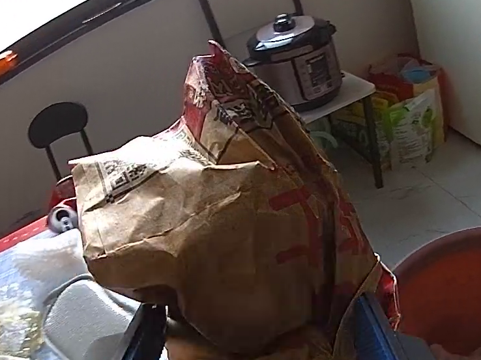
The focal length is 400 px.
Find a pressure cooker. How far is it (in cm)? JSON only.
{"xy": [293, 58], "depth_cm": 111.6}
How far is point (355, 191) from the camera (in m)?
1.537
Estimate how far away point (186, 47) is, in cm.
136.6
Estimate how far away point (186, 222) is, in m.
0.091
